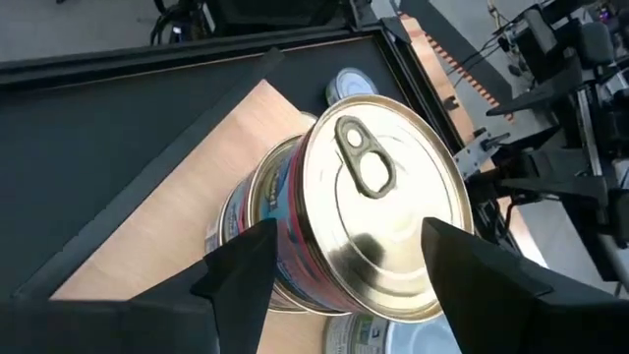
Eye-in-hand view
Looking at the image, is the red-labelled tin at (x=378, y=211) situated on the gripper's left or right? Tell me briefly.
Right.
